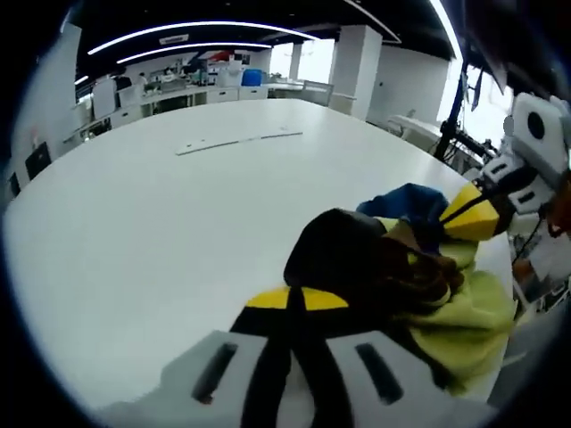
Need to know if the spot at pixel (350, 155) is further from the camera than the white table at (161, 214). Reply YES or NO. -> YES
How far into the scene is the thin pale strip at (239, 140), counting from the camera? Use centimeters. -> ~36.2 centimeters
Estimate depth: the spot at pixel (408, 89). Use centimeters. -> ~333.9 centimeters
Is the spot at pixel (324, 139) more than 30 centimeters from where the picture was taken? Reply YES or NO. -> YES
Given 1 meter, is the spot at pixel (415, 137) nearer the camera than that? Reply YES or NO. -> NO
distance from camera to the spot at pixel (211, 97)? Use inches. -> ~69.1 inches
